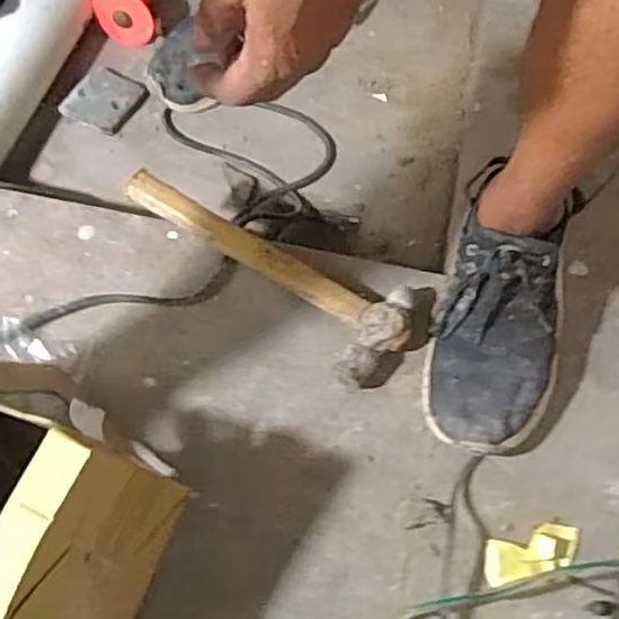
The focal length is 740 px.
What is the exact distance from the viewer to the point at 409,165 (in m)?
0.902

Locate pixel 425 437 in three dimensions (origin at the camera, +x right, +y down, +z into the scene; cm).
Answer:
(10.4, 11.4, 66.6)

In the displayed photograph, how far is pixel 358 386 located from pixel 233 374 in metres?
0.117

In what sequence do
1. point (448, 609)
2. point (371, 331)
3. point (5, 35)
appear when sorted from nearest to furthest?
point (448, 609)
point (371, 331)
point (5, 35)

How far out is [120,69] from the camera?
3.086ft

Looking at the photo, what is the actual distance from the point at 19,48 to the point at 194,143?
22.3 cm

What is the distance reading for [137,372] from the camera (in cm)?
68.4

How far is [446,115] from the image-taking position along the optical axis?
0.928 m

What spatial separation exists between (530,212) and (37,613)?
0.474 m

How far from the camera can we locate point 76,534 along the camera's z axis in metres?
0.500

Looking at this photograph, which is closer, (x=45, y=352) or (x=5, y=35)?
(x=45, y=352)

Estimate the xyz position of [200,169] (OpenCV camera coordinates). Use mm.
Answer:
(-130, -167, 892)

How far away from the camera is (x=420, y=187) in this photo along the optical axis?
2.923 feet

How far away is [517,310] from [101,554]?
395mm

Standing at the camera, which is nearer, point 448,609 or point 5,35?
point 448,609

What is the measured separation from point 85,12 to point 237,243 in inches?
16.61

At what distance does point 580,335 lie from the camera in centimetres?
71.5

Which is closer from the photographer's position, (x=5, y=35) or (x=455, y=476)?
(x=455, y=476)

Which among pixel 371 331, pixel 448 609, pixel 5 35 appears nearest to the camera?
pixel 448 609

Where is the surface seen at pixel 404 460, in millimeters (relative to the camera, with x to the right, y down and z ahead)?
(84, 134, 657)

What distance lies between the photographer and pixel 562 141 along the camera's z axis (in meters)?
0.547

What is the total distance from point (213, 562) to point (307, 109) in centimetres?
55.9

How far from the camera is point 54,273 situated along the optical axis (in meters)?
0.719
